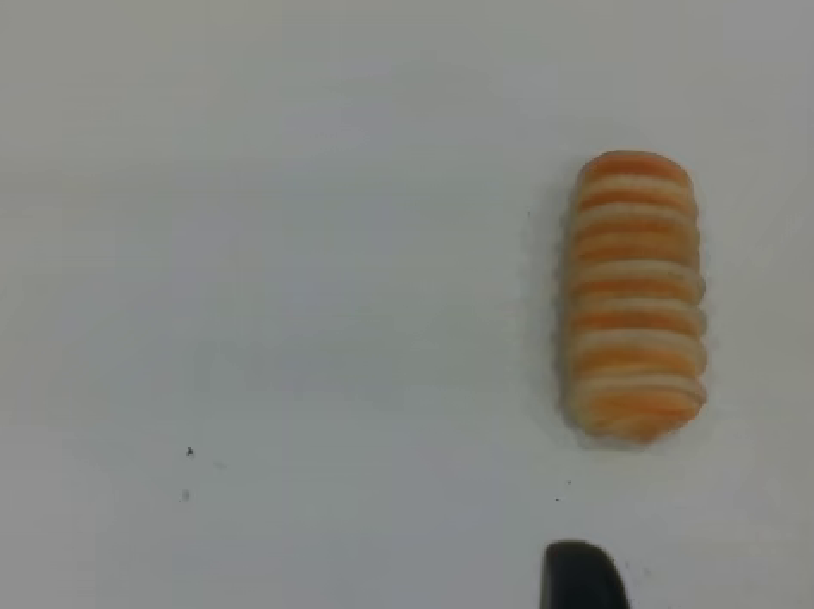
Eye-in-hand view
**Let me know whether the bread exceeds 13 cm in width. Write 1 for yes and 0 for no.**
0

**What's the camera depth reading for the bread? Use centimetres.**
Roughly 47.2 cm.

